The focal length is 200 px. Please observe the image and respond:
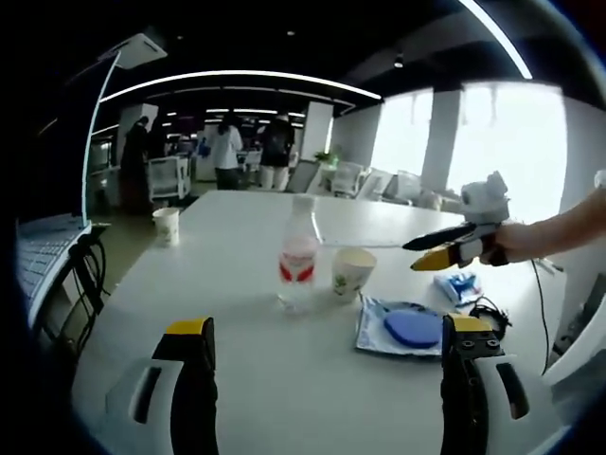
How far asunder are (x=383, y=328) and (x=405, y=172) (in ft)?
7.817

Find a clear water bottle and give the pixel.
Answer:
(297, 256)

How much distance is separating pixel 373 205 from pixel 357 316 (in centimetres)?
89.8

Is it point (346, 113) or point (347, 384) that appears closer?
point (347, 384)

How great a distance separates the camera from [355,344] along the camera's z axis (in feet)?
0.815

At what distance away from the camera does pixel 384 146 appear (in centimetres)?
397.5

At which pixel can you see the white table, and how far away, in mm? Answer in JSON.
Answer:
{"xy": [237, 379], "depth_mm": 168}

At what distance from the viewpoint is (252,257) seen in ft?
1.382

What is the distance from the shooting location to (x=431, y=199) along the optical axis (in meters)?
2.073

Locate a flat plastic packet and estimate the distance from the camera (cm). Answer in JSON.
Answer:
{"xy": [373, 336], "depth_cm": 26.0}

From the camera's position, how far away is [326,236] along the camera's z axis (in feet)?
1.929

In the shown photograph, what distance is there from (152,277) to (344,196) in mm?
3112

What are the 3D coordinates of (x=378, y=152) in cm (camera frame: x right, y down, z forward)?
(128.8, -186.6, 420.9)

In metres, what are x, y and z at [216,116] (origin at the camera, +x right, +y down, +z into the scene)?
(-2.999, -3.340, 4.409)

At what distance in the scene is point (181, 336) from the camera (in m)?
0.067

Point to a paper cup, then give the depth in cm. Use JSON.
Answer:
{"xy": [349, 275], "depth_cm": 30.2}

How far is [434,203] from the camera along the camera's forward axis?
80.50 inches

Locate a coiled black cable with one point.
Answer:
(485,309)

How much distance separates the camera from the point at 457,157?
2259 mm

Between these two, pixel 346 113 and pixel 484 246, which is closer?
pixel 484 246

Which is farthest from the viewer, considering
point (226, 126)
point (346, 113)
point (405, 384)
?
point (346, 113)

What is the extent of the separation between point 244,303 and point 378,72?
4.321 metres
